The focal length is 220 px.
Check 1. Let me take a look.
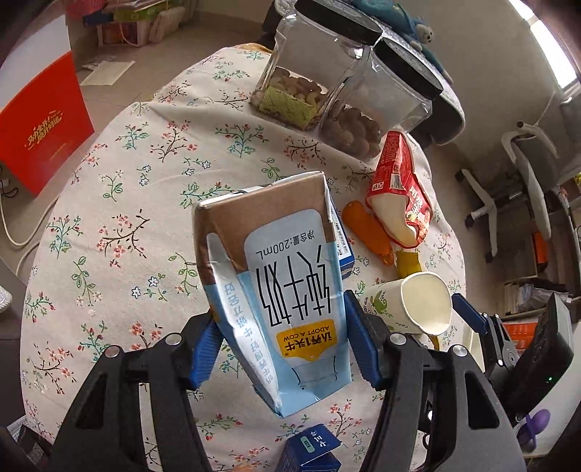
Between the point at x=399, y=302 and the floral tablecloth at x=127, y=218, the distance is 23.9 cm.
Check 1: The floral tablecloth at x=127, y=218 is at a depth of 16.3 cm.
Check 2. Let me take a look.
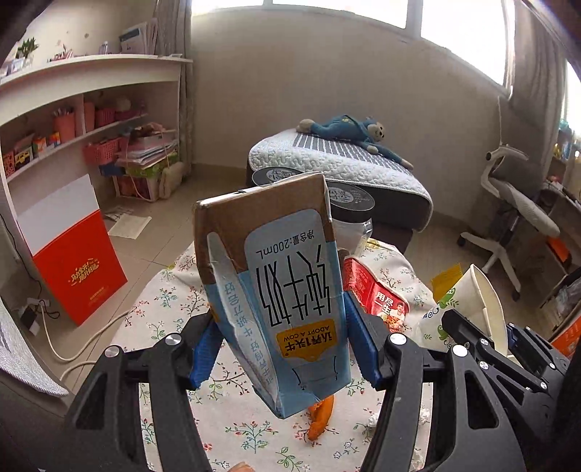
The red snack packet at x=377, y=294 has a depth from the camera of 32.0 cm.
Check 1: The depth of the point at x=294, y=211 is 8.5 cm.
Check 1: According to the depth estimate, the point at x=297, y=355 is 9.7 cm from the camera.
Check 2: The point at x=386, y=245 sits 48.4 cm from the camera.
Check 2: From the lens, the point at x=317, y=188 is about 8.3 cm away.
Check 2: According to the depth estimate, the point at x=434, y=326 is 14.3 cm from the camera.
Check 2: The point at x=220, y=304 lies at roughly 7.8 cm from the camera.
